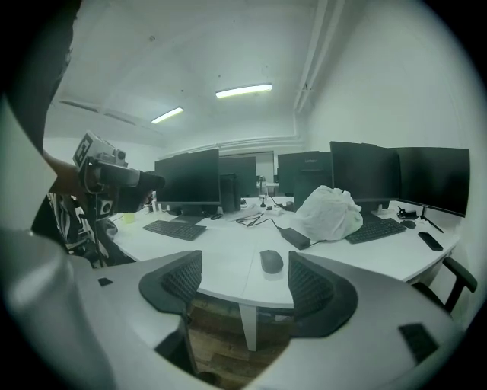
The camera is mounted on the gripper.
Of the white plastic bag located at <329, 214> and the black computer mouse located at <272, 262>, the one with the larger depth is the white plastic bag.
